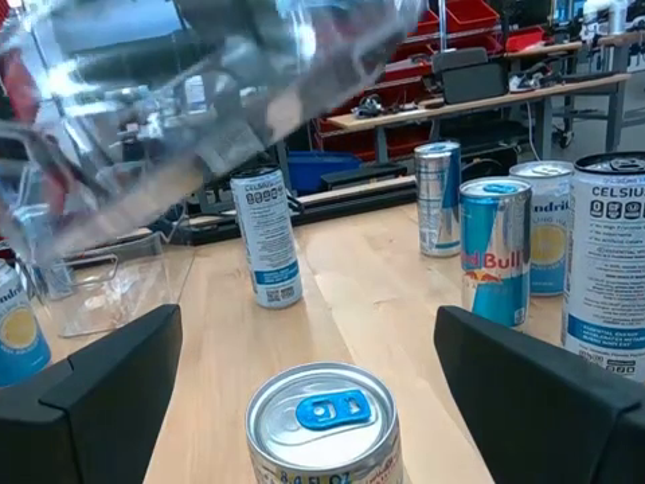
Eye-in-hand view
Q: In this frame rotated by 180 degrees, is the soda can at (626, 183) to the right or left of the blue aluminium can at (496, 196)?
A: left
Q: If this photo were rotated 90 degrees counterclockwise, would the blue aluminium can at (496, 196) be below or above the soda can at (626, 183)?
A: below
